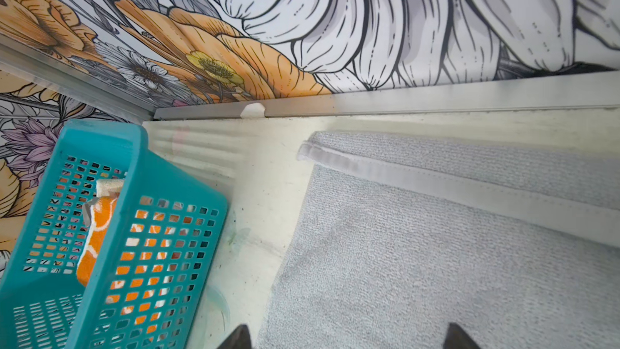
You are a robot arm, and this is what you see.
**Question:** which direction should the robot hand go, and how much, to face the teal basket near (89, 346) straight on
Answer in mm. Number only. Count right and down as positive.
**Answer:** -184, 88

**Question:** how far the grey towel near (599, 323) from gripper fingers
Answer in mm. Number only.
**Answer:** 119

